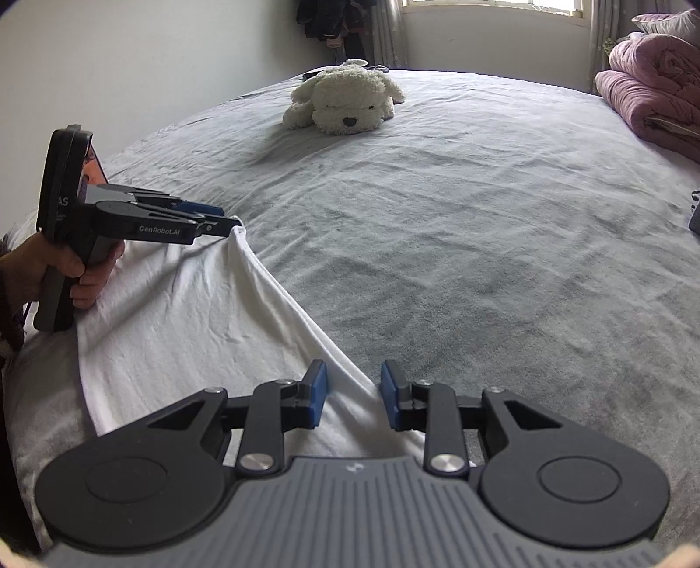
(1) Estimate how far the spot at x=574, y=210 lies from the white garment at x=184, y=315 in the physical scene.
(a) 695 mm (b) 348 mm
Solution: b
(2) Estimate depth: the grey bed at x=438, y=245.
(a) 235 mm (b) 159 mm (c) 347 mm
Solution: a
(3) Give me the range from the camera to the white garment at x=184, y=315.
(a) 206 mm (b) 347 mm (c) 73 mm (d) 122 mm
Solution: a
